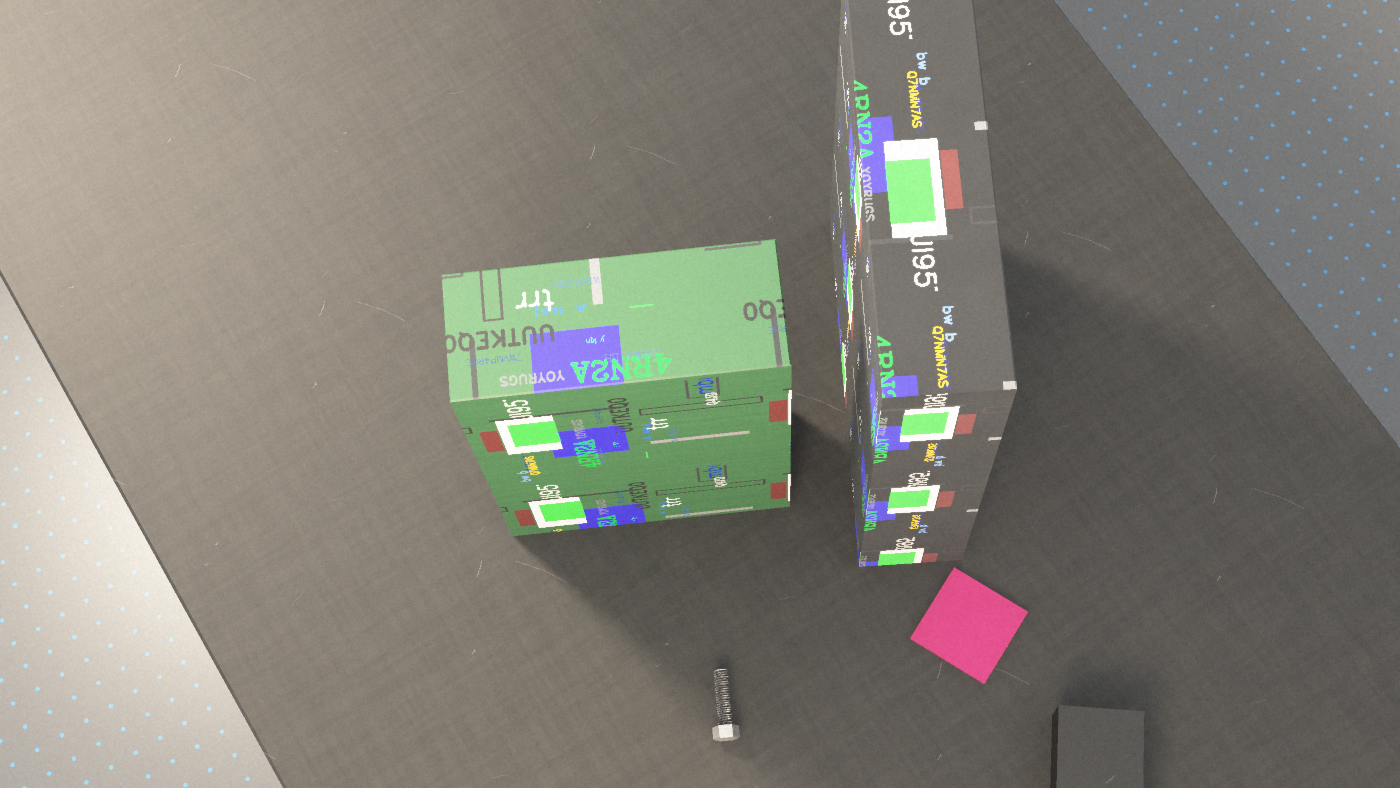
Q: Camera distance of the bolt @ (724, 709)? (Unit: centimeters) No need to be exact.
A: 114
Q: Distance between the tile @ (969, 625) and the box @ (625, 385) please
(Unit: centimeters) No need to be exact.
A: 29
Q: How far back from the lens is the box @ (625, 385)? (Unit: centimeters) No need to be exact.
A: 97
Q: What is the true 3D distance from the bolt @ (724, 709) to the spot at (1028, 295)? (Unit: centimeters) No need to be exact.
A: 30
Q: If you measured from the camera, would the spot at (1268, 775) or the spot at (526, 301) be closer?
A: spot at (526, 301)
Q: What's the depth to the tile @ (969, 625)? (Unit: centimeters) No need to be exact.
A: 116
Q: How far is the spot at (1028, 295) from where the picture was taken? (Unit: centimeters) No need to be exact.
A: 122
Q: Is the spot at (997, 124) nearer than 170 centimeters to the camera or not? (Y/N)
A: Y
